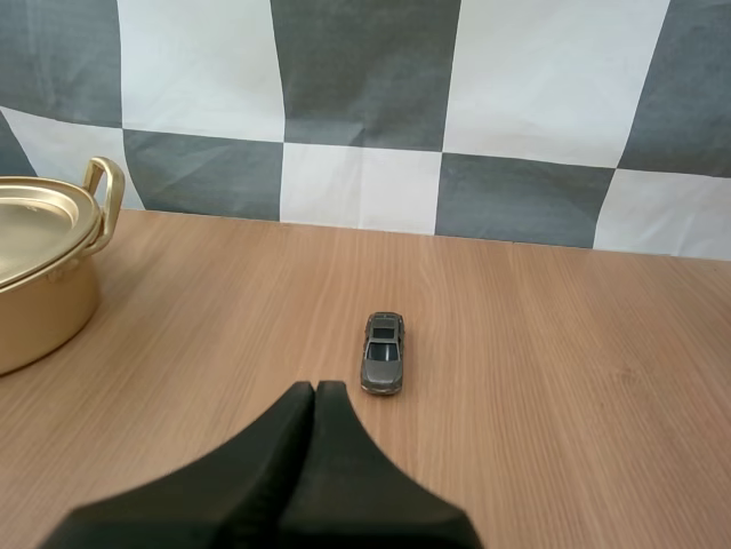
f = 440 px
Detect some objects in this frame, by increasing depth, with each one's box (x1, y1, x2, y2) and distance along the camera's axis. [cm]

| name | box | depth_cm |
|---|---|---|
| gray toy car | [361, 312, 405, 395] | 27.3 |
| gold metal pot | [0, 158, 124, 374] | 29.6 |

